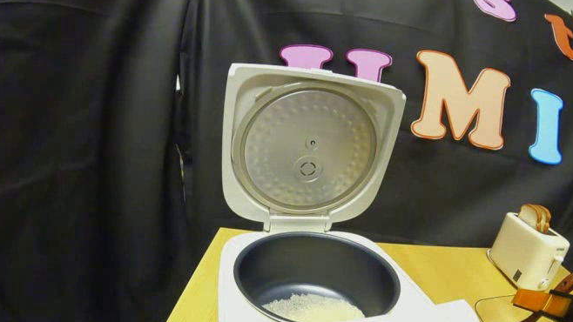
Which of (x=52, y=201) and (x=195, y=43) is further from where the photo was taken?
(x=195, y=43)

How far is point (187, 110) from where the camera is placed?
0.703 meters

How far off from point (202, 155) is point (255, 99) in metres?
0.442

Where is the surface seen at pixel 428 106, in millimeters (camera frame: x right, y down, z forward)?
(380, -184, 679)

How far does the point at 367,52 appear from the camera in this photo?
680mm

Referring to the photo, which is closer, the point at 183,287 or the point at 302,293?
the point at 302,293

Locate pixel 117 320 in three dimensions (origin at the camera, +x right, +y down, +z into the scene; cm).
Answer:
(-44.9, 44.4, 50.6)

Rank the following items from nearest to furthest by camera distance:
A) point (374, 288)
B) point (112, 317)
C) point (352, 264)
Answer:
point (374, 288) < point (352, 264) < point (112, 317)

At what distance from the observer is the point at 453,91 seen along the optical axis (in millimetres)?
656

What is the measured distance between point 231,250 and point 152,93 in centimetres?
50.5

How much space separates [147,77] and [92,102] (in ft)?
0.564

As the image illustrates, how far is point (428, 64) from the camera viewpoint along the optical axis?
25.50 inches

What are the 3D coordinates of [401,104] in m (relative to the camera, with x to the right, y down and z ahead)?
(0.146, -0.088, 0.333)

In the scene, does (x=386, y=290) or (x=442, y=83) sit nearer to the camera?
(x=386, y=290)

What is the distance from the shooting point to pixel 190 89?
2.271ft

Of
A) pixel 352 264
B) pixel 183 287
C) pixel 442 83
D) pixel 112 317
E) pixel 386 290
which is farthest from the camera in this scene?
pixel 183 287

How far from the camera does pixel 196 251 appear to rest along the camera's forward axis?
29.47 inches

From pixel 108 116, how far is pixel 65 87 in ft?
0.455

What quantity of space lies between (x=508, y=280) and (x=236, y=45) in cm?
101.4

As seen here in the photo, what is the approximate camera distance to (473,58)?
24.76 inches

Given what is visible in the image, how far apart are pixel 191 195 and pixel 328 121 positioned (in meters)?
0.525

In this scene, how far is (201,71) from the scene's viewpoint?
0.677 metres

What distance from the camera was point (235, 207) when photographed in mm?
356
